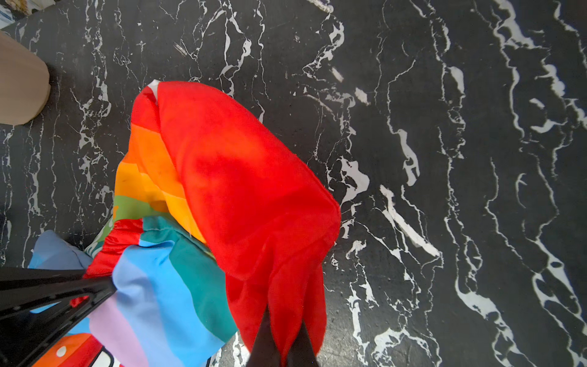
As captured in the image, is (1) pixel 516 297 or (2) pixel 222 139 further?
(1) pixel 516 297

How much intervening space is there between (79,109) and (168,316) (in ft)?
1.091

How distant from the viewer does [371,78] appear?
21.4 centimetres

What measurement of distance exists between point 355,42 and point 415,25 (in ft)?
0.195

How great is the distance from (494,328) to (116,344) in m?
0.301

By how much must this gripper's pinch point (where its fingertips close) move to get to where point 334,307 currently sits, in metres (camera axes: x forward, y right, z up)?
(0.102, 0.047, -0.058)

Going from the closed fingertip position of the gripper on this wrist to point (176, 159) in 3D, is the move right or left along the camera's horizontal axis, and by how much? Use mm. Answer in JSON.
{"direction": "left", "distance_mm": 72}

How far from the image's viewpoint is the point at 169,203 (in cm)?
15.0

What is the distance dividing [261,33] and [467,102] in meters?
0.231

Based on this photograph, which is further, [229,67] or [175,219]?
[229,67]

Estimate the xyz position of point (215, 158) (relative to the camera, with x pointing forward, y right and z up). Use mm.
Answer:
(125, -42, 16)

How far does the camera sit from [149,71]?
283 mm

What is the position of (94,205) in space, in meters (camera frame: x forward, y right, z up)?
(0.277, -0.257, -0.025)

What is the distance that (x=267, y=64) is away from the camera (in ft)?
0.798

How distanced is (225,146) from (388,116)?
0.547ft

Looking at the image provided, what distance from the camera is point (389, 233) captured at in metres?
0.193

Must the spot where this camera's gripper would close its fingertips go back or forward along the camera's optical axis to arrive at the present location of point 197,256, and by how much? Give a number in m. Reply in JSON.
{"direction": "forward", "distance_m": 0.061}

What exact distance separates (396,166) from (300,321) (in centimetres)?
17.4

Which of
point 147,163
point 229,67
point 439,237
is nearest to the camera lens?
point 147,163

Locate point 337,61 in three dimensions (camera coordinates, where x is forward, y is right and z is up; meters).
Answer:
(0.224, 0.058, 0.127)

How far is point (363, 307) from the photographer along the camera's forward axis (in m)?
0.191

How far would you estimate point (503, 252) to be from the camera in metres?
0.172

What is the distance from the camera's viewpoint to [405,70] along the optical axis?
0.207 meters

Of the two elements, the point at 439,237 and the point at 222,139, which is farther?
the point at 439,237

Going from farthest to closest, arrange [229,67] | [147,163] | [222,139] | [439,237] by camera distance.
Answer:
1. [229,67]
2. [439,237]
3. [147,163]
4. [222,139]

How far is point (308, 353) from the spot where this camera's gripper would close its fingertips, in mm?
35

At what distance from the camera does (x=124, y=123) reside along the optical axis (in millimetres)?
282
